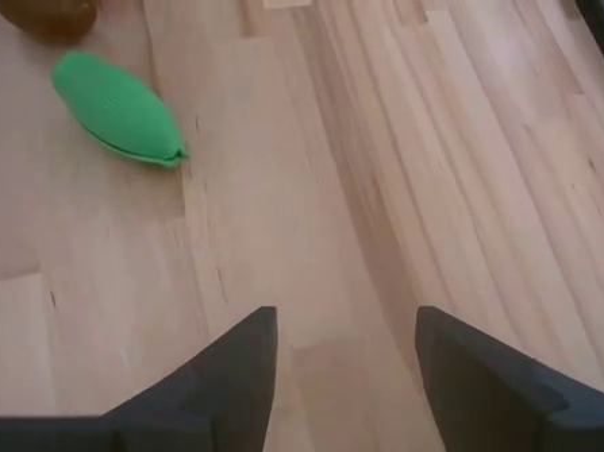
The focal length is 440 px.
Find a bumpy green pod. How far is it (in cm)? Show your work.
Position in the image: (118, 109)
Endpoints: (62, 61), (178, 162)
Size in the image = sqrt((178 - 62)**2 + (162 - 61)**2) = 154 px
Real size ~ 9.3 cm
Depth = focal length * real size / size in the image = 440 * 9.3 / 154 = 26.6 cm
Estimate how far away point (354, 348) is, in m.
0.284
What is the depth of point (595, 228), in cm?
33.7
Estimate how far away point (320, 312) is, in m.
0.288
